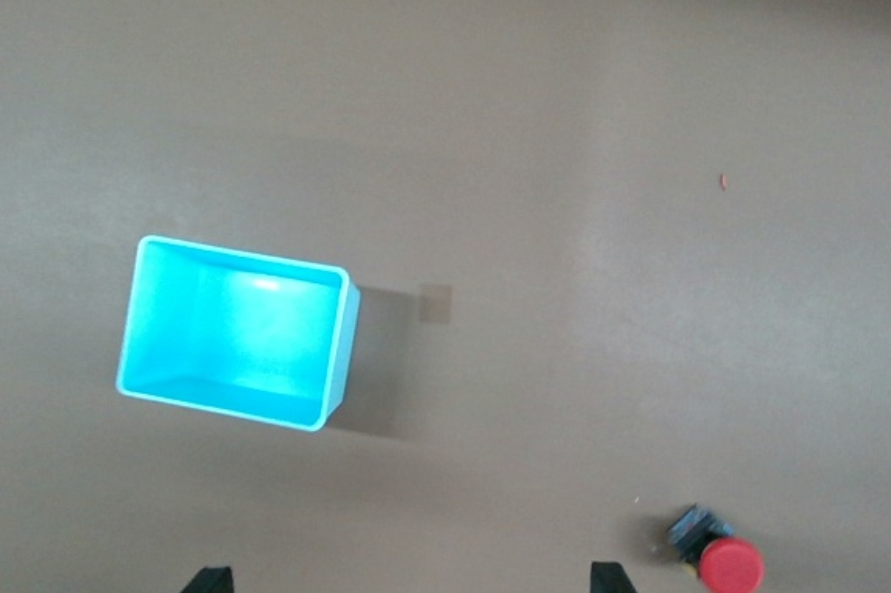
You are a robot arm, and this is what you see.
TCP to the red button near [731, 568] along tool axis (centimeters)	20.9
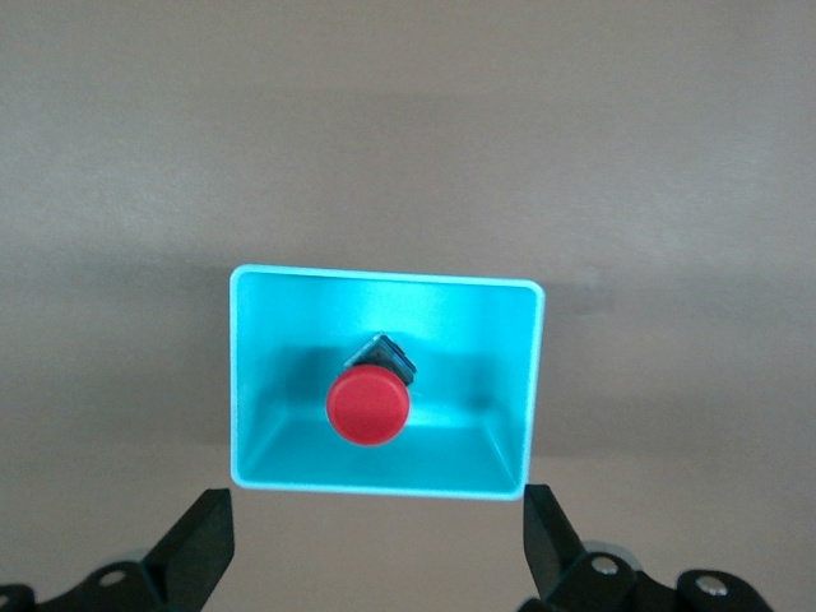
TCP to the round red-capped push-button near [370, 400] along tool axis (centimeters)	6.3
